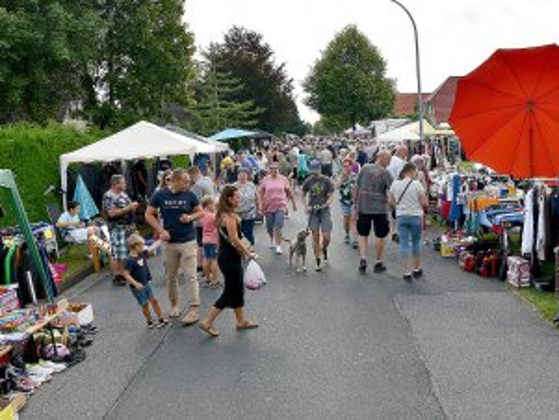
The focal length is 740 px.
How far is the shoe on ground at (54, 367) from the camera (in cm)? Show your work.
Endpoints: (38, 363), (66, 368)
True span ≈ 29.6 cm
Span in the image = √((66 - 38)² + (368 - 363)²) = 28 px
Depth = focal length × true span / span in the image = 740 × 29.6 / 28 = 782.3 cm
